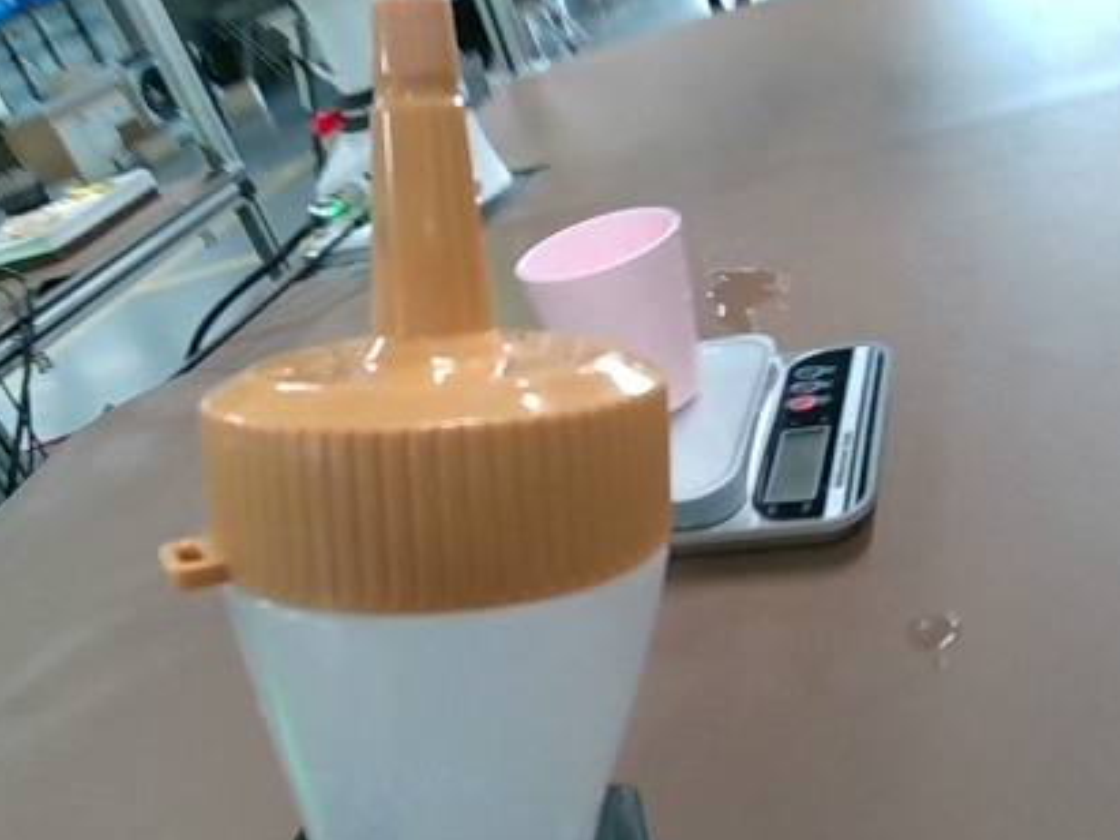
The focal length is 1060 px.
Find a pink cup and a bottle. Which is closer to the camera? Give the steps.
Pink cup: at (609, 276), depth ≈ 44.5 cm
Bottle: at (437, 495), depth ≈ 9.5 cm
Compare the depths: 9.5 < 44.5
Closer to the camera: bottle
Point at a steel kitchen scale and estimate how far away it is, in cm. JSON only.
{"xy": [778, 443], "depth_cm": 47.5}
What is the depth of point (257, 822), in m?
0.417
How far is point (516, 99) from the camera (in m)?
1.477
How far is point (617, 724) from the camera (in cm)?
11.8
